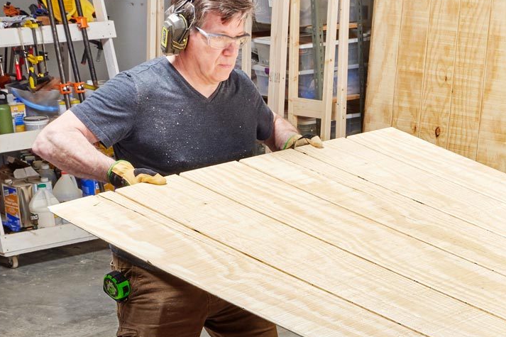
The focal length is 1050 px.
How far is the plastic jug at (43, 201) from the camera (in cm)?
617.2
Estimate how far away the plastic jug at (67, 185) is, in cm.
633.6
